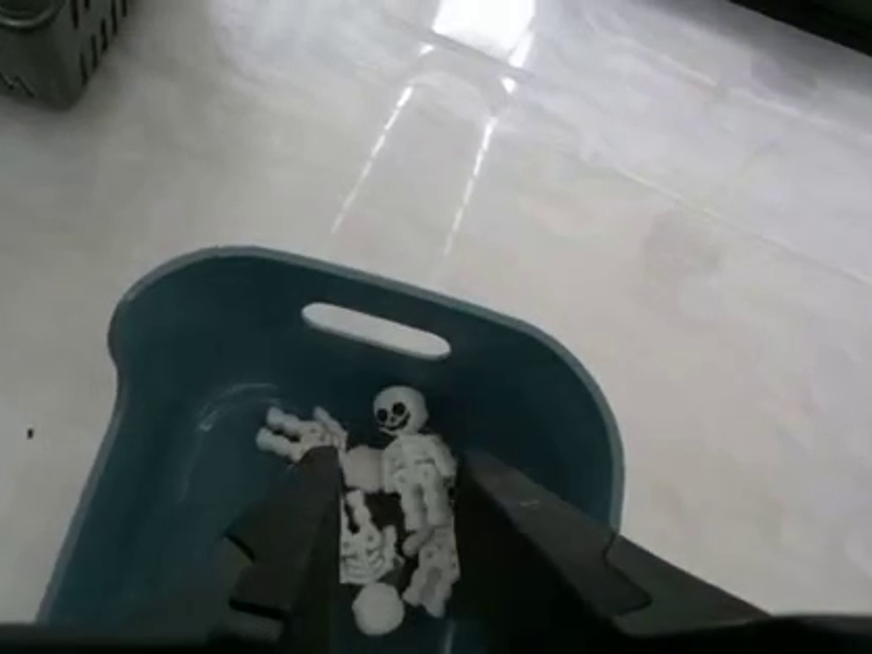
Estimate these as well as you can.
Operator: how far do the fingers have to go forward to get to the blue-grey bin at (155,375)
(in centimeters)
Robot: 4.7 cm.
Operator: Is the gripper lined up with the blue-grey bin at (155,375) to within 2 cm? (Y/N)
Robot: N.
